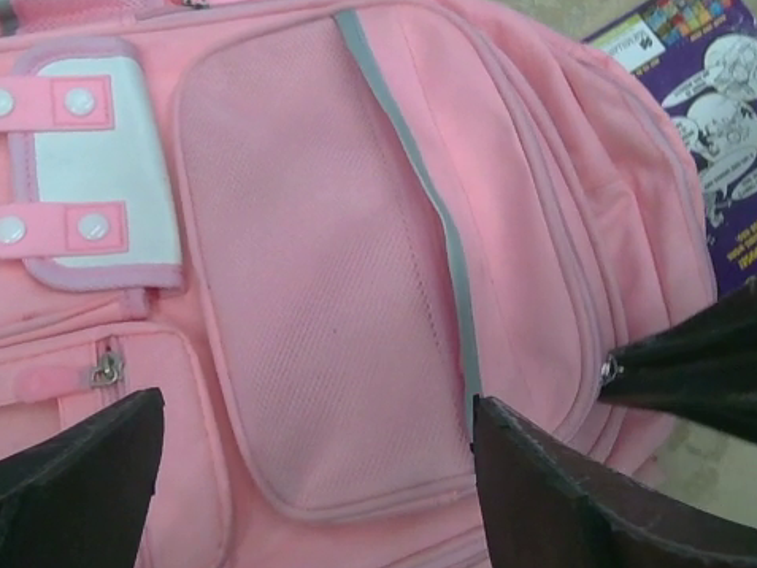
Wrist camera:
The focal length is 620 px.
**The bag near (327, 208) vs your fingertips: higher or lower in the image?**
higher

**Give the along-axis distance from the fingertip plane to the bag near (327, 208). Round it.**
0.12 m

